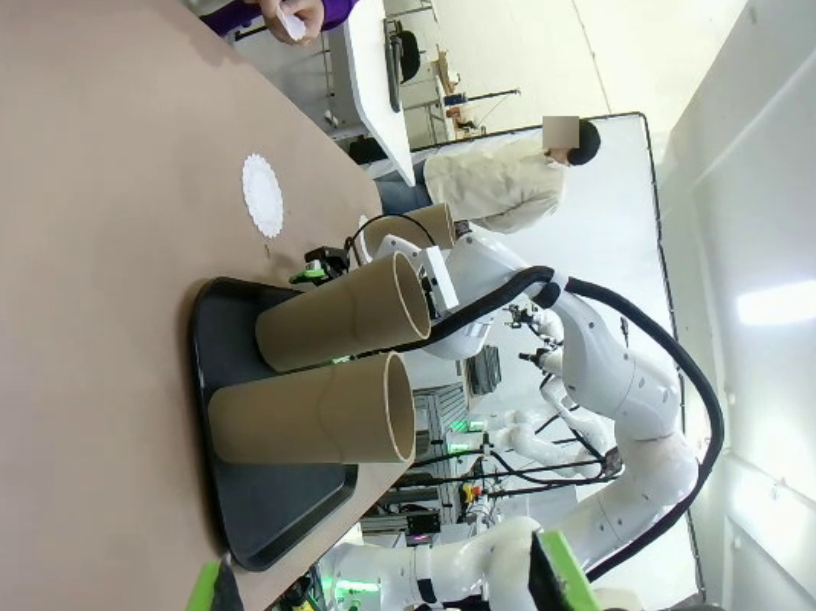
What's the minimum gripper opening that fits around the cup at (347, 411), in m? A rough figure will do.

About 0.07 meters.

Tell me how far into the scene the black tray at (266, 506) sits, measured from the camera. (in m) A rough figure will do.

About 0.51 meters.

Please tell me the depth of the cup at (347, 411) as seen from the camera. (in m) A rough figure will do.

About 0.38 meters.

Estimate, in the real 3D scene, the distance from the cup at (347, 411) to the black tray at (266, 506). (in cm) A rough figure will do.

About 19 centimeters.

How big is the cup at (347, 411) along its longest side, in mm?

About 167 millimeters.

